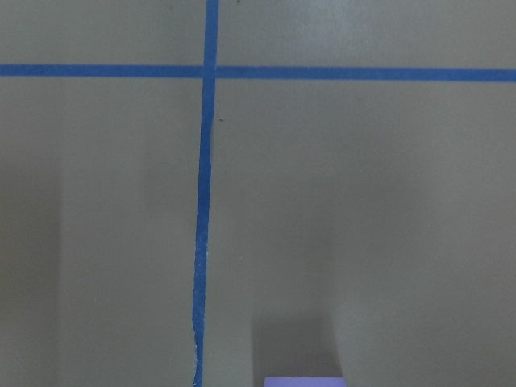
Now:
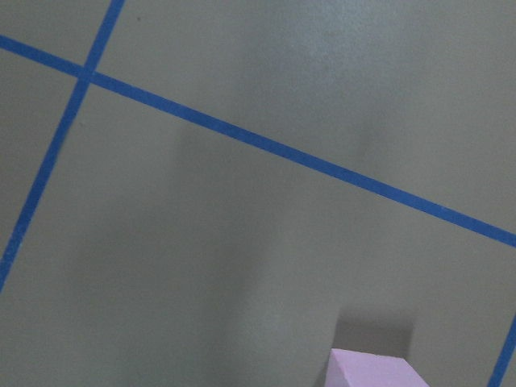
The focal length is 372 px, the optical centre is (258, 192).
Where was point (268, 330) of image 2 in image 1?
[475, 256]
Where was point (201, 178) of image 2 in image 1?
[353, 129]
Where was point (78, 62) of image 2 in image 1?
[198, 64]
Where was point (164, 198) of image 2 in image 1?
[324, 161]
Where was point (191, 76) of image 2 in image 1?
[308, 36]
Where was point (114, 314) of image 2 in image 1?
[315, 289]
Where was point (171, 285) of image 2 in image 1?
[361, 243]
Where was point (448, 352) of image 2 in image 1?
out of view
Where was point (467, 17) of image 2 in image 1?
out of view
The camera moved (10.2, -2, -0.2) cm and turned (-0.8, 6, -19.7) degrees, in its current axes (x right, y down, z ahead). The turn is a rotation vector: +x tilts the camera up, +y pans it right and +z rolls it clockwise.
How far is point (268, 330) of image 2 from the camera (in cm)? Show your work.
Match in image 1: (475, 256)
Lens distortion: small
With the camera's turn undone = (475, 256) rotated by (0.8, -6, 19.7) degrees = (395, 307)
Disparity in x = 395 - 268 = 127 px
Pixels from centre = 395 - 258 = 137 px
Depth = (focal length * move right - pixels from centre * move ahead) / disparity = (372 * 10.2 - 137 * (-0.2)) / 127 = (3794.4 - (-27.4)) / 127 = 3821.8 / 127 = 30.1 cm
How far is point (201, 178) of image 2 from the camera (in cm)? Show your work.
Match in image 1: (353, 129)
Lens distortion: small
With the camera's turn undone = (353, 129) rotated by (0.8, -6, 19.7) degrees = (329, 154)
Disparity in x = 329 - 201 = 128 px
Pixels from centre = 329 - 258 = 71 px
Depth = (focal length * move right - pixels from centre * move ahead) / disparity = (372 * 10.2 - 71 * (-0.2)) / 128 = (3794.4 - (-14.2)) / 128 = 3808.6 / 128 = 29.8 cm
